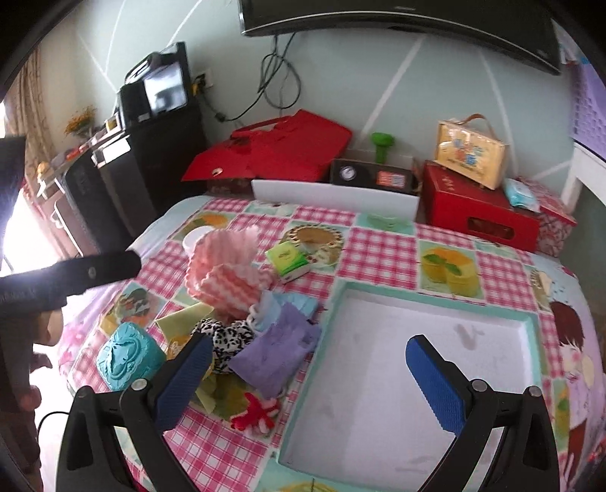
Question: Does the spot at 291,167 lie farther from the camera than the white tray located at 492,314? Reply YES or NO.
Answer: YES

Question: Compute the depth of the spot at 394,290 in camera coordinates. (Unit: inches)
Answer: Close to 10.9 in.

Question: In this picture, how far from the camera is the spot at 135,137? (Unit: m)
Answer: Approximately 0.479 m.

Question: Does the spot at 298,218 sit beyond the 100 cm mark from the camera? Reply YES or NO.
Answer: NO

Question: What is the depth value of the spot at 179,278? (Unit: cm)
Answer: About 36.2 cm.

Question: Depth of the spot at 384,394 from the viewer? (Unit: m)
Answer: Close to 0.209 m.

